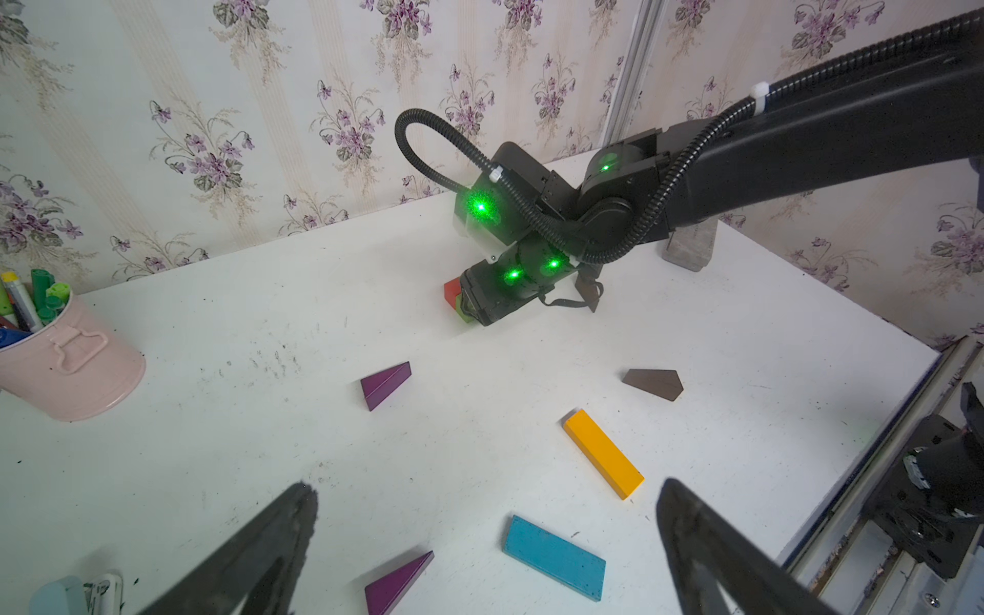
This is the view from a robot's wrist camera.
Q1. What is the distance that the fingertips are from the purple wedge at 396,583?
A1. 26.3 centimetres away.

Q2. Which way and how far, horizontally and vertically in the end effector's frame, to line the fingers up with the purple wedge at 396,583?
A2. It's 7.4 centimetres left and 23.5 centimetres down.

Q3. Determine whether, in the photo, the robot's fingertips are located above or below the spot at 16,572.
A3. In the photo, the robot's fingertips are above the spot at 16,572.

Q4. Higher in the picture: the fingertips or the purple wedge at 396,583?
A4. In the picture, the fingertips appear higher than the purple wedge at 396,583.

